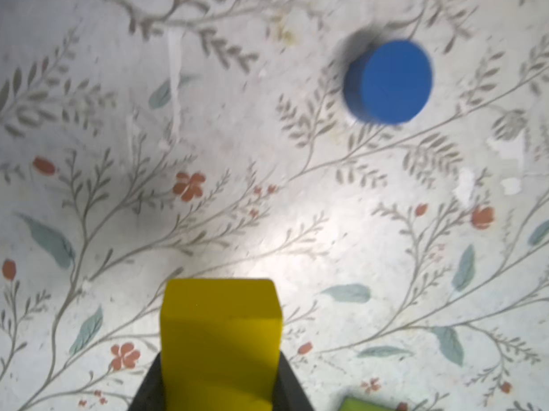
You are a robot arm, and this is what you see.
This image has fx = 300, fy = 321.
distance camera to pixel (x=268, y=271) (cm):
14.9
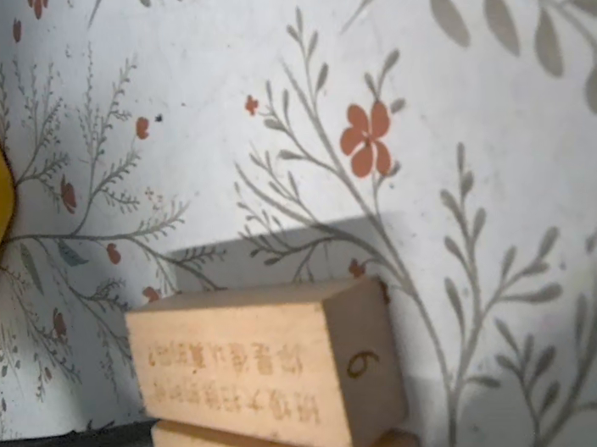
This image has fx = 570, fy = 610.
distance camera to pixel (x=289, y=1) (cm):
10.8
